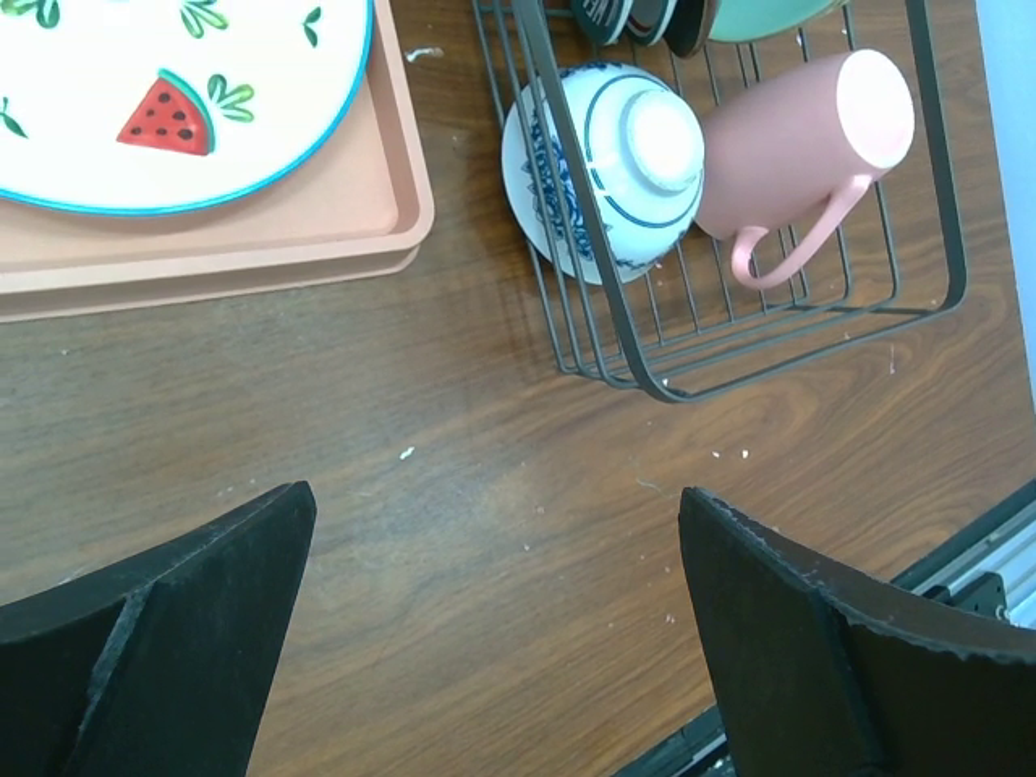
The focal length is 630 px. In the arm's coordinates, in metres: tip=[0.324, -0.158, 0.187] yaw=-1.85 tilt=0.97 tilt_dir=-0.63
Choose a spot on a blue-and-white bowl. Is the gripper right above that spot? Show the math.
Blue-and-white bowl: at (624, 154)
Spot straight below the gripper: (341, 458)
Error right in the picture ~ 0.111 m
Error up in the picture ~ 0.143 m
Picture right, in the arm's axes = (cos(yaw), sin(yaw)) = (cos(-1.85), sin(-1.85)) = (-0.276, -0.961)
Picture up, in the arm's axes = (-sin(yaw), cos(yaw)) = (0.961, -0.276)
Move = error right * picture right + error up * picture up = 0.111 * (-0.276, -0.961) + 0.143 * (0.961, -0.276) = (0.107, -0.146) m
Goal = tip + move = (0.324, -0.158) + (0.107, -0.146) = (0.431, -0.304) m
Distance to move = sqrt(0.107**2 + (-0.146)**2) = 0.181 m
Lined up (within 0.02 m)? 0.181 >= 0.02, so no
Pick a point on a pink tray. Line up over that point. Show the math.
Pink tray: at (243, 259)
Spot straight below the gripper: (341, 458)
Error right in the picture ~ -0.048 m
Error up in the picture ~ 0.082 m
Picture right, in the arm's axes = (cos(yaw), sin(yaw)) = (cos(-1.85), sin(-1.85)) = (-0.276, -0.961)
Picture up, in the arm's axes = (-sin(yaw), cos(yaw)) = (0.961, -0.276)
Move = error right * picture right + error up * picture up = -0.048 * (-0.276, -0.961) + 0.082 * (0.961, -0.276) = (0.092, 0.023) m
Goal = tip + move = (0.324, -0.158) + (0.092, 0.023) = (0.416, -0.135) m
Distance to move = sqrt(0.092**2 + 0.023**2) = 0.095 m
Already lined up (within 0.02 m)? 0.095 >= 0.02, so no
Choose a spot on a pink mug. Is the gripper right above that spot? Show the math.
Pink mug: at (785, 138)
Spot straight below the gripper: (341, 458)
Error right in the picture ~ 0.195 m
Error up in the picture ~ 0.161 m
Picture right, in the arm's axes = (cos(yaw), sin(yaw)) = (cos(-1.85), sin(-1.85)) = (-0.276, -0.961)
Picture up, in the arm's axes = (-sin(yaw), cos(yaw)) = (0.961, -0.276)
Move = error right * picture right + error up * picture up = 0.195 * (-0.276, -0.961) + 0.161 * (0.961, -0.276) = (0.101, -0.232) m
Goal = tip + move = (0.324, -0.158) + (0.101, -0.232) = (0.425, -0.390) m
Distance to move = sqrt(0.101**2 + (-0.232)**2) = 0.253 m
Lined up (within 0.02 m)? 0.253 >= 0.02, so no
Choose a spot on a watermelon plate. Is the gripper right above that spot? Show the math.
Watermelon plate: at (162, 97)
Spot straight below the gripper: (341, 458)
Error right in the picture ~ -0.079 m
Error up in the picture ~ 0.144 m
Picture right, in the arm's axes = (cos(yaw), sin(yaw)) = (cos(-1.85), sin(-1.85)) = (-0.276, -0.961)
Picture up, in the arm's axes = (-sin(yaw), cos(yaw)) = (0.961, -0.276)
Move = error right * picture right + error up * picture up = -0.079 * (-0.276, -0.961) + 0.144 * (0.961, -0.276) = (0.160, 0.036) m
Goal = tip + move = (0.324, -0.158) + (0.160, 0.036) = (0.484, -0.122) m
Distance to move = sqrt(0.160**2 + 0.036**2) = 0.164 m
Lined up (within 0.02 m)? 0.164 >= 0.02, so no
